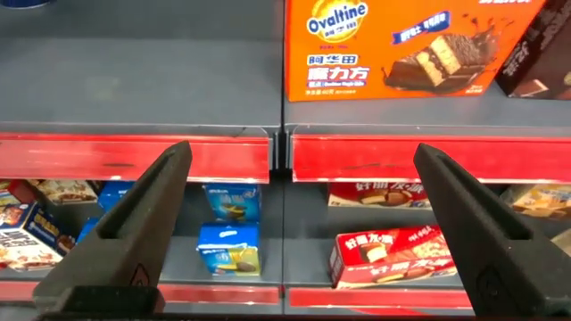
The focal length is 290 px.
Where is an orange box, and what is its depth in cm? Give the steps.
Position in the image: (373, 48)
Edge pixels: (285, 50), (510, 50)
Apparent size = 510 − 285 = 225 px
Real size ≈ 17.4 cm
Depth = focal length × real size ÷ apparent size = 290 × 17.4 ÷ 225 = 22.4 cm
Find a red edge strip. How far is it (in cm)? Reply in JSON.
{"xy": [179, 293], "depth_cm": 56.7}
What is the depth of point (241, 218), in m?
0.619
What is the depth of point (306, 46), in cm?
21.5
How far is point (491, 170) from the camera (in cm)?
23.9
